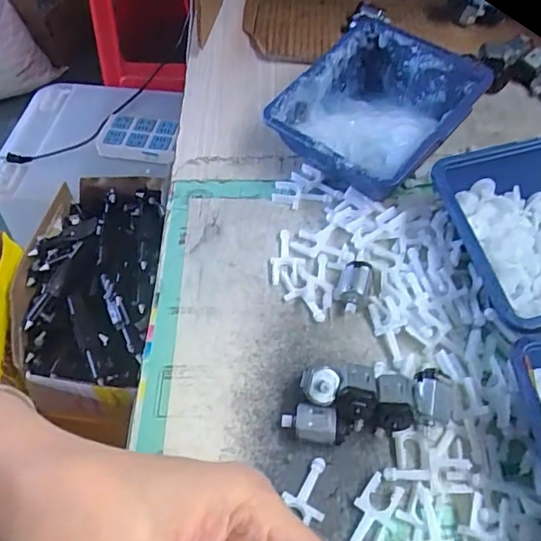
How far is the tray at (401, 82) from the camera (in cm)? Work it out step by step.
Endpoints: (313, 165), (434, 44)
True size ≈ 12.2 cm
Apparent size = √((434 - 313)² + (165 - 44)²) = 171 px
Focal length ≈ 530 px
Depth = focal length · true size / apparent size = 530 · 12.2 / 171 = 37.8 cm
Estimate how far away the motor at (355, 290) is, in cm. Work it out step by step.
Endpoints: (364, 261), (345, 312)
True size ≈ 3.3 cm
Apparent size = √((364 - 345)² + (312 - 261)²) = 54 px
Depth = focal length · true size / apparent size = 530 · 3.3 / 54 = 32.4 cm
